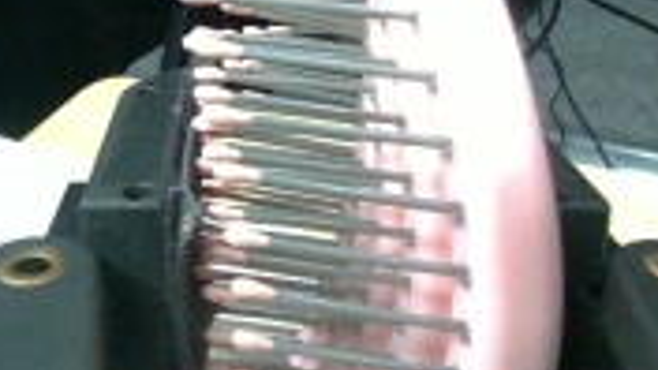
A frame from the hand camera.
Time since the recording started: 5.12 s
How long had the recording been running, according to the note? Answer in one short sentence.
It had been running for 5.12 s.
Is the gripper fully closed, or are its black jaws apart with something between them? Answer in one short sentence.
The jaws are apart, with an object between them.
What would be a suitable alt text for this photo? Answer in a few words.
Pink brush with grey bristles between black jaws
Compute the depth of the brush located at (454, 192) in camera coordinates. Measure in cm. Round it. Answer in JSON.
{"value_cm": 8}
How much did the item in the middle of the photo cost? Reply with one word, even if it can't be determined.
Unknown
